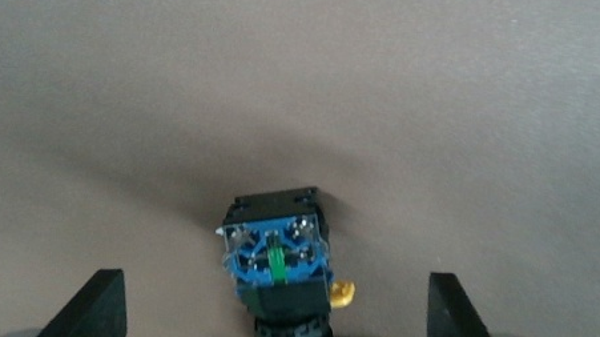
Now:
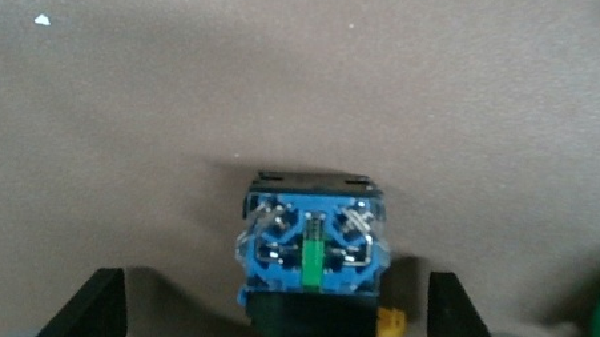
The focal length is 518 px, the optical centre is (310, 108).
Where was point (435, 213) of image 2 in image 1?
out of view
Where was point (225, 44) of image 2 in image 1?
[348, 262]
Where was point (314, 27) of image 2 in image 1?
[411, 257]
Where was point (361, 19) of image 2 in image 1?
[445, 255]
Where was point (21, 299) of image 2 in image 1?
out of view
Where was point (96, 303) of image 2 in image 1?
on the gripper
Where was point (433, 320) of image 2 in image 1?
on the gripper
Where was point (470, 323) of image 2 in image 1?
on the gripper
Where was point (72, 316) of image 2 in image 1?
on the gripper
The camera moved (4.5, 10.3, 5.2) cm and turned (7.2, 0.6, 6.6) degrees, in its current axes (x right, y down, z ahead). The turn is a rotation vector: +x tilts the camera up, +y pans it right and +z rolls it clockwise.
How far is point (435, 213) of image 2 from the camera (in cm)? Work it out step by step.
Same point in image 1: out of view, so can't triangulate
Estimated depth ≈ 15.1 cm
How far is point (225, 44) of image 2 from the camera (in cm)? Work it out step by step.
Same point in image 1: (348, 262)
Lens distortion: small
Corrected for the turn = (348, 262) rotated by (-7.2, -0.6, -6.6) degrees = (366, 330)
Shift in y = 330 − 44 = 286 px
Pixels from centre = 330 − 108 = 222 px
Depth = (focal length × move down − pixels from centre × move ahead) / shift = (518 × 10.3 − 222 × 5.2) / 286 = (5335.4 − 1154.4) / 286 = 4181 / 286 = 14.6 cm
